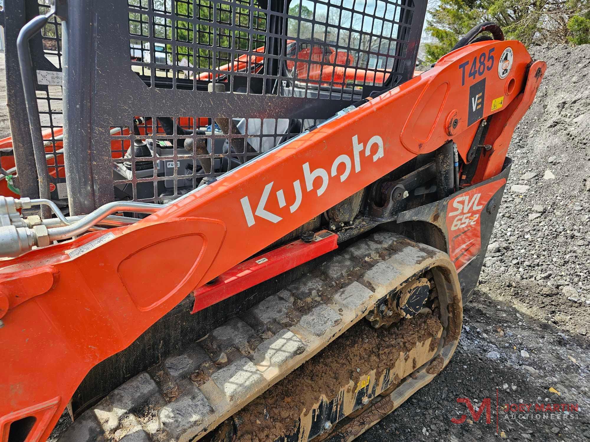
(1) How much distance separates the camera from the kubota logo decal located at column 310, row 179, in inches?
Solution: Roughly 67.0 inches
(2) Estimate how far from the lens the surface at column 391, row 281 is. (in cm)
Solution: Roughly 196.8 centimeters
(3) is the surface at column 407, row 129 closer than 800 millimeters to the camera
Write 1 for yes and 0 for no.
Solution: 0
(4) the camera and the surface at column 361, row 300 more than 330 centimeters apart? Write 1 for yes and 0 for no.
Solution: 0
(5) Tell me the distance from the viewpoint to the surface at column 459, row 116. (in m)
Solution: Roughly 2.132 meters
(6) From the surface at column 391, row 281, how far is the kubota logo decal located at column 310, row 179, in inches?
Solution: Roughly 21.5 inches
